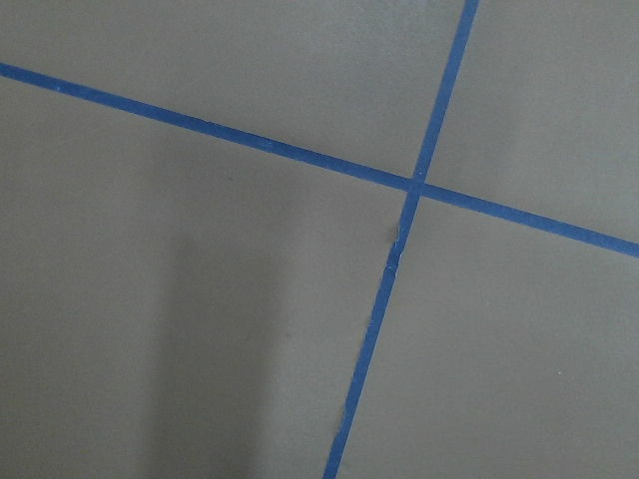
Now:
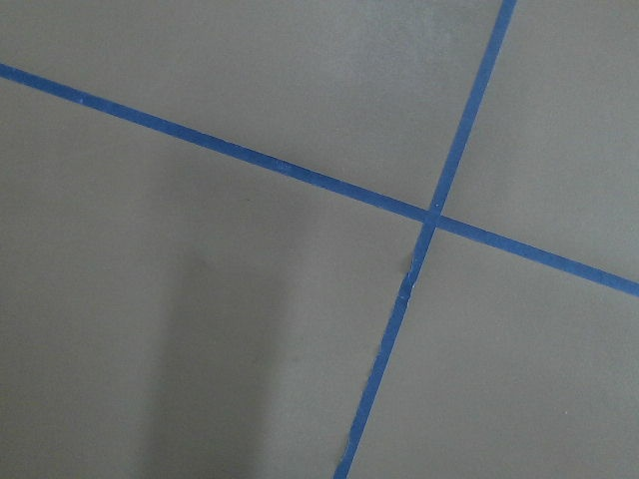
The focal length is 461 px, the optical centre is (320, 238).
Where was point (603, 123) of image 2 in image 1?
[584, 81]
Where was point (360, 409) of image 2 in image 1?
[355, 380]
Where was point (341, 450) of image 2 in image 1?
[338, 421]
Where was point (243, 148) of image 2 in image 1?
[223, 126]
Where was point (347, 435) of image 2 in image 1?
[343, 406]
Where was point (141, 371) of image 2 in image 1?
[136, 355]
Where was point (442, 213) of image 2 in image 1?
[426, 181]
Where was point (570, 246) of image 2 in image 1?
[556, 207]
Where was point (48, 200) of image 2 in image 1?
[32, 190]
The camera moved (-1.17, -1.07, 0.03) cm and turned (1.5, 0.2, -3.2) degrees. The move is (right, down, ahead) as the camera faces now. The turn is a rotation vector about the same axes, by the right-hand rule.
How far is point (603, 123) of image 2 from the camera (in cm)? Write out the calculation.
Same point in image 1: (584, 81)
Lens distortion: small
Without the rotation = (584, 81) rotated by (-1.5, -0.2, 3.2) degrees = (588, 109)
Shift in x = 588 - 603 = -15 px
Pixels from centre = 588 - 320 = 268 px
Depth = (focal length × move right - pixels from centre × move ahead) / shift = (461 × (-1.17) - 268 × 0.03) / (-15) = (-539.37 - 8.04) / (-15) = -547.41 / (-15) = 36.5 cm
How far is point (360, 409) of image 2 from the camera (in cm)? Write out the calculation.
Same point in image 1: (355, 380)
Lens distortion: small
Without the rotation = (355, 380) rotated by (-1.5, -0.2, 3.2) degrees = (345, 395)
Shift in x = 345 - 360 = -15 px
Pixels from centre = 345 - 320 = 25 px
Depth = (focal length × move right - pixels from centre × move ahead) / shift = (461 × (-1.17) - 25 × 0.03) / (-15) = (-539.37 - 0.75) / (-15) = -540.12 / (-15) = 36.0 cm
